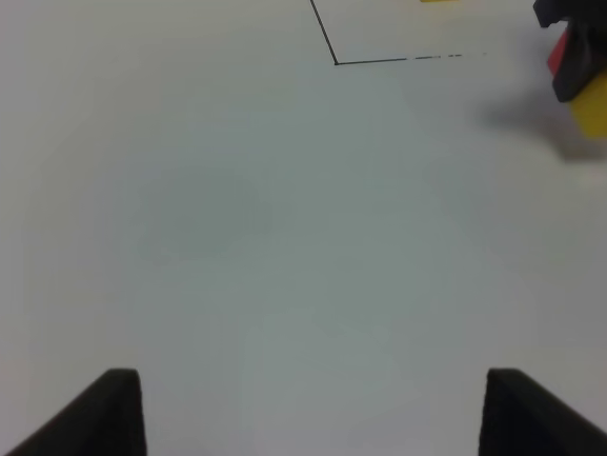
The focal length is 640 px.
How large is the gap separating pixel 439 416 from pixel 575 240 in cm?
19.1

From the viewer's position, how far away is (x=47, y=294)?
416mm

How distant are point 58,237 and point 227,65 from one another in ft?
0.763

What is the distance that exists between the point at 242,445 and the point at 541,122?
1.267 feet

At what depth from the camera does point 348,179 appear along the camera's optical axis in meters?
0.500

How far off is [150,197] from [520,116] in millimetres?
330

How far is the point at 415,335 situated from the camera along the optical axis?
0.412 metres

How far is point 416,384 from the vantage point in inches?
15.29

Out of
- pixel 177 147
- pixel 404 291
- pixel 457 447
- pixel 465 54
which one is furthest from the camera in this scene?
pixel 465 54

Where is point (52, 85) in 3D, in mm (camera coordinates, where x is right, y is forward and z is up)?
(-217, 555, 122)

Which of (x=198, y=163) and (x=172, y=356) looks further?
(x=198, y=163)

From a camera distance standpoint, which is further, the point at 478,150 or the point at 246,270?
the point at 478,150

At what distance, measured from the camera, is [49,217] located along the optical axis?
0.459 metres

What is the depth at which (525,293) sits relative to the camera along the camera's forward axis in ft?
1.452

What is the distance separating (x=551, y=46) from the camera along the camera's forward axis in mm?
647

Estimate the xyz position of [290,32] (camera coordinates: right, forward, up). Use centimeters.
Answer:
(-1.2, 62.9, 19.2)

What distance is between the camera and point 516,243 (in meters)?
0.472

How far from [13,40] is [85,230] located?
24.8cm

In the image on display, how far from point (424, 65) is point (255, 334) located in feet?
1.099

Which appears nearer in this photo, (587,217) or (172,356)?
(172,356)

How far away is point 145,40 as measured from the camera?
23.80 inches

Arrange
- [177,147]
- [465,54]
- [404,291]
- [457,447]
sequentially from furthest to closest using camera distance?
1. [465,54]
2. [177,147]
3. [404,291]
4. [457,447]

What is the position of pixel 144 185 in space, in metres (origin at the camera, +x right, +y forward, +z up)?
(-0.120, 0.484, 0.032)
